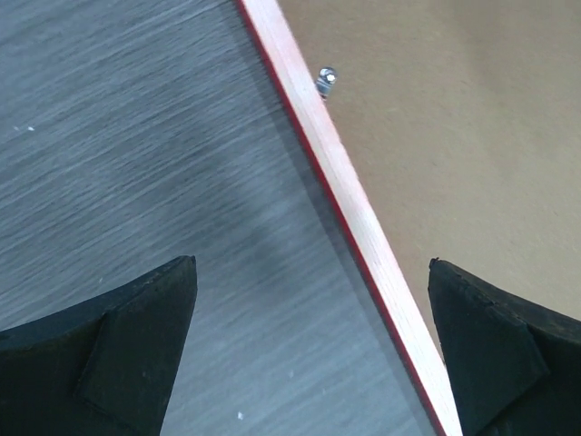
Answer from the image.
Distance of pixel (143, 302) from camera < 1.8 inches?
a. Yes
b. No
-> b
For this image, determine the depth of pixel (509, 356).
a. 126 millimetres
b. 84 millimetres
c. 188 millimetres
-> b
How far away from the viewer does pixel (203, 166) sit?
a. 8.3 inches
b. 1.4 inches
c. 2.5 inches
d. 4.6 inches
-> a
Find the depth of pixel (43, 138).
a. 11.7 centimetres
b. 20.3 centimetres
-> b
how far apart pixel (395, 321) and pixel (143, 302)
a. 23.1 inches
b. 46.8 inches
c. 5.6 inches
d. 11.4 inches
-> c
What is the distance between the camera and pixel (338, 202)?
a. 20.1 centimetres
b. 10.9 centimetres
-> a
